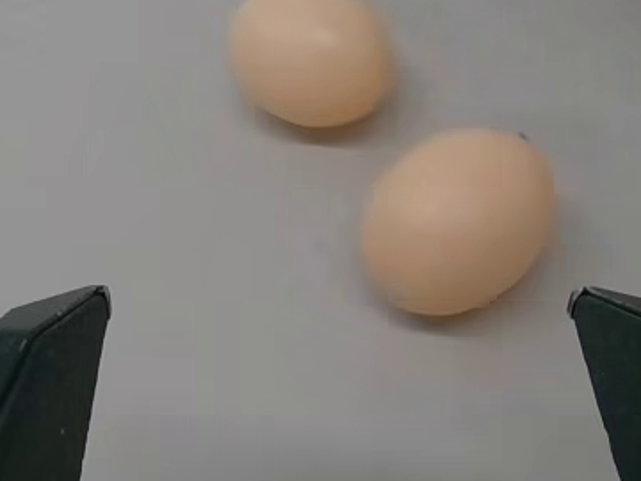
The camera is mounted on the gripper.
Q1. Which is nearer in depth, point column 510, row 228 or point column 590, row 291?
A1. point column 590, row 291

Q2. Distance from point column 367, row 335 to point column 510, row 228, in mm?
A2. around 39 millimetres

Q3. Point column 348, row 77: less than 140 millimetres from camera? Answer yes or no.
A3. no

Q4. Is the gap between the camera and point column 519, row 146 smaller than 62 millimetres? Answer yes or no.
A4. no

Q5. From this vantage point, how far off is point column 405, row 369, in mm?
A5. around 152 millimetres

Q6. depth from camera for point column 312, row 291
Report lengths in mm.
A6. around 167 millimetres

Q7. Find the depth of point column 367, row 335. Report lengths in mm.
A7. around 159 millimetres

